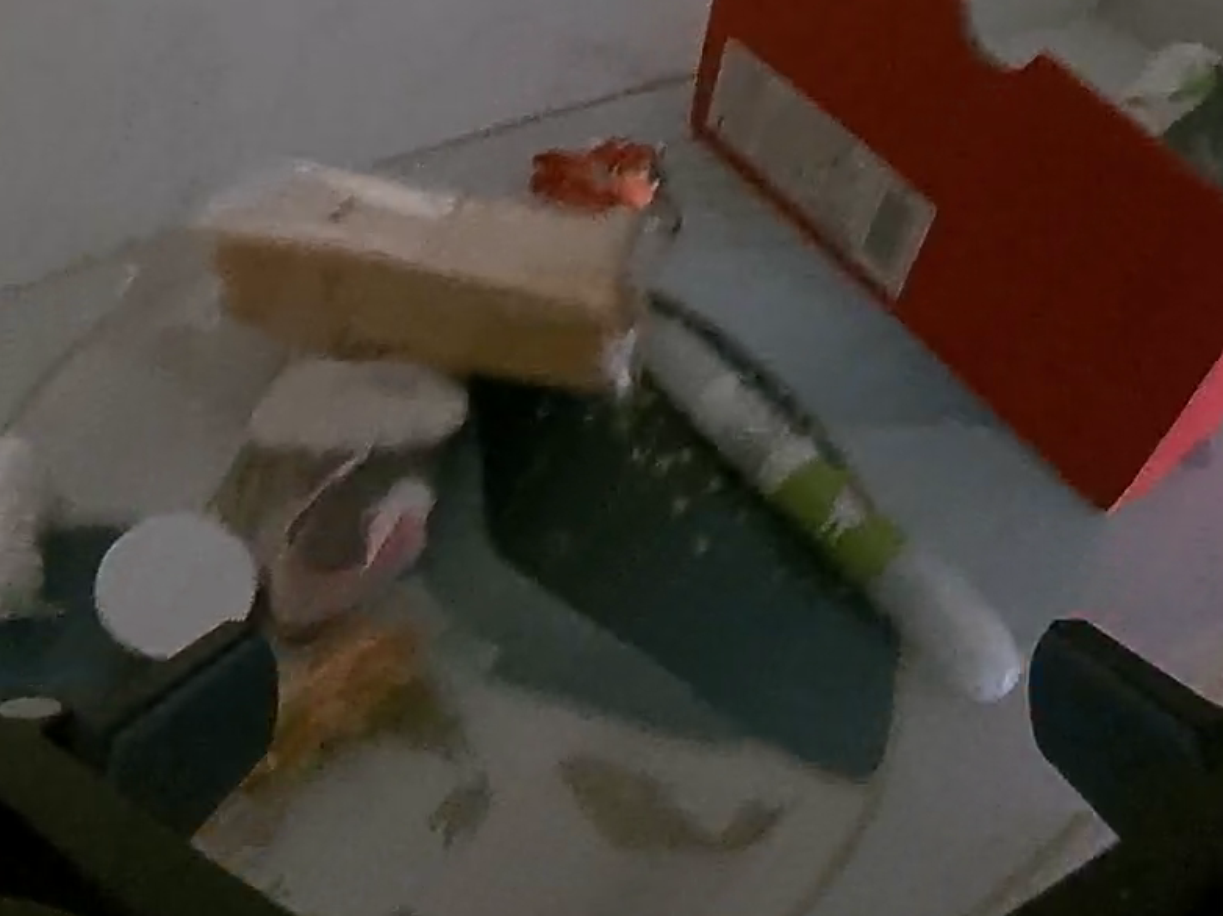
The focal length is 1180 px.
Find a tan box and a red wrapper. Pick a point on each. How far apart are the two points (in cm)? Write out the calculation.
Tan box: pixel (435, 282), depth ~ 27.9 cm
Red wrapper: pixel (599, 172), depth ~ 38.0 cm
Offset in the image plane ~ 5.4 cm
Depth offset = 38.0 - 27.9 = 10.1 cm
Distance = sqrt(offset in the image plane**2 + depth offset**2) = sqrt(5.4**2 + 10.1**2) = 11.5 cm
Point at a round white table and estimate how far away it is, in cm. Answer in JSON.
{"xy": [44, 0], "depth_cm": 42.1}
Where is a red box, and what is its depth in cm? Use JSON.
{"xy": [998, 235], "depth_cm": 32.5}
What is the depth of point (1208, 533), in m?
0.332
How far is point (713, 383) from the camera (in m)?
0.320
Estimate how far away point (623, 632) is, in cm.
27.9
